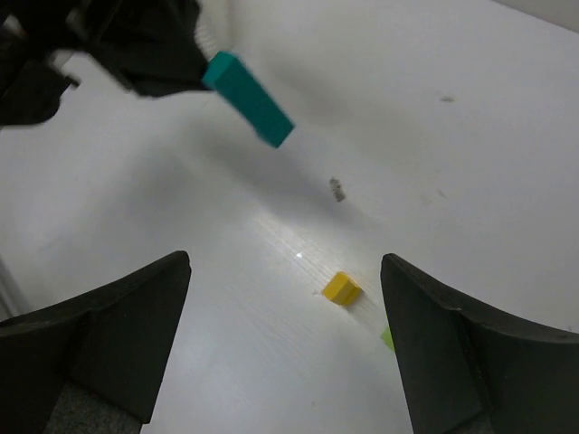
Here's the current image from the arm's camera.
In image coordinates, the small dark scrap at column 335, row 183 lies on the following side of the gripper: right.
In image terms, the vertical direction the small dark scrap at column 335, row 183 must move to reach the yellow block at column 342, row 289 is down.
Direction to move the gripper sideways, away from the yellow block at column 342, row 289: left.
